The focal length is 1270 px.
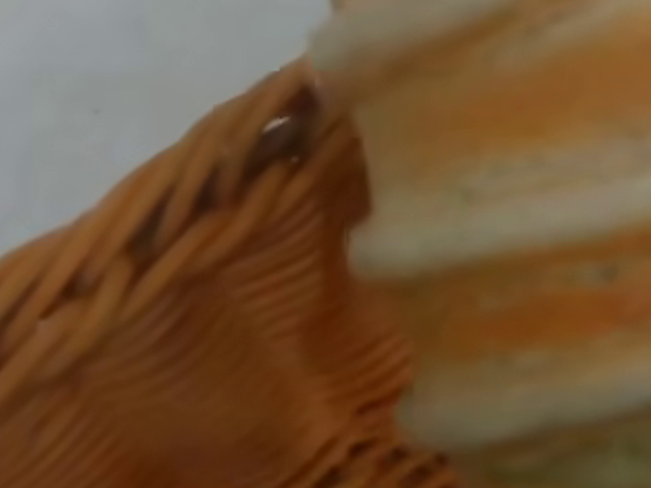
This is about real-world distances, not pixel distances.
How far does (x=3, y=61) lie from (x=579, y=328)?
0.577 feet

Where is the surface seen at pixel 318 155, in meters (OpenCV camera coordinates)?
(-0.001, -0.012, 0.177)

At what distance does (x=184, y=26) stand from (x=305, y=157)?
0.331 feet

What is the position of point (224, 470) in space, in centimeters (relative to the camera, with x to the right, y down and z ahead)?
(-1.9, 4.2, 23.3)

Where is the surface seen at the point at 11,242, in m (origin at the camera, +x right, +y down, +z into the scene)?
(-0.061, 0.000, 0.253)

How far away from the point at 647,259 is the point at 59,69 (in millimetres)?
173

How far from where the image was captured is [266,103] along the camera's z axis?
6.92 inches

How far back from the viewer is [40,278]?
0.168 m

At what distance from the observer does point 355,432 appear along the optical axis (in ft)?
0.799

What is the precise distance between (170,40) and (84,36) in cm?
1.7

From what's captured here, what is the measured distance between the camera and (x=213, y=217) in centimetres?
17.4

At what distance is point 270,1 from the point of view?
0.889ft

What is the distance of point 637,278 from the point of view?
116mm

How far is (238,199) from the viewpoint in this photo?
0.175m

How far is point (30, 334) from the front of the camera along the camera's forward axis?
0.169m

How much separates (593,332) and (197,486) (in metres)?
0.130

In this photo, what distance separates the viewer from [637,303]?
116 millimetres
